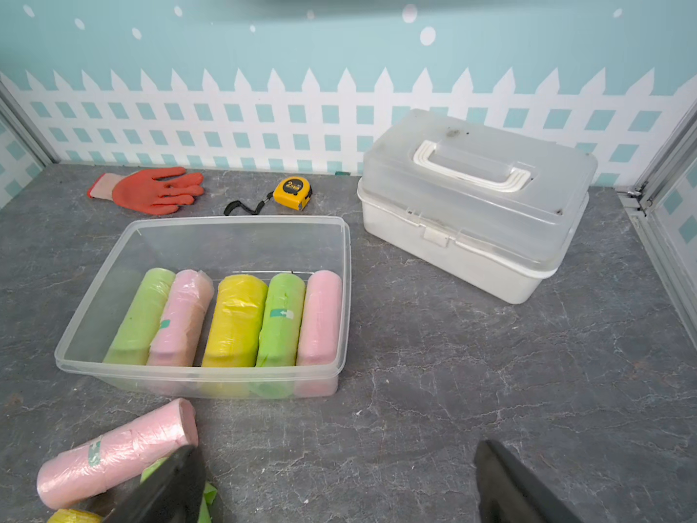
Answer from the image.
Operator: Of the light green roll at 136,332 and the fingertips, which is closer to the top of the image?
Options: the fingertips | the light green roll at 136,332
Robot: the light green roll at 136,332
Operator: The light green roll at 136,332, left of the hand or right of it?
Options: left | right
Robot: left
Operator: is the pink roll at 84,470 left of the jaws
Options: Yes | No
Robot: Yes
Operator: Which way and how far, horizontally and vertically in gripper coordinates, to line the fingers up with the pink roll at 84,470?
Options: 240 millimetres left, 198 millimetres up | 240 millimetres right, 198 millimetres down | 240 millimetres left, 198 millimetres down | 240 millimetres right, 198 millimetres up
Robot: 240 millimetres left, 198 millimetres down
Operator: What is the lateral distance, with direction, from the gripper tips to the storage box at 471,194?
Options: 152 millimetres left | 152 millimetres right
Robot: 152 millimetres right
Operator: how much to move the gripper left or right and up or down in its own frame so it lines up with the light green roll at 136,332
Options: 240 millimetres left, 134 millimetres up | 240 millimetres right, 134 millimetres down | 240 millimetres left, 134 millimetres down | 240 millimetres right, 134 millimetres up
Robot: 240 millimetres left, 134 millimetres down
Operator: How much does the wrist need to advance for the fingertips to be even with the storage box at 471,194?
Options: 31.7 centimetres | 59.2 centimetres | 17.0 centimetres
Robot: 31.7 centimetres
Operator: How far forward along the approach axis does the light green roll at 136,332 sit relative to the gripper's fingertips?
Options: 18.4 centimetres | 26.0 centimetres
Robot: 26.0 centimetres
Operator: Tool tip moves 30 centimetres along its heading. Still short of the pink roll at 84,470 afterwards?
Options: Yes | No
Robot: No
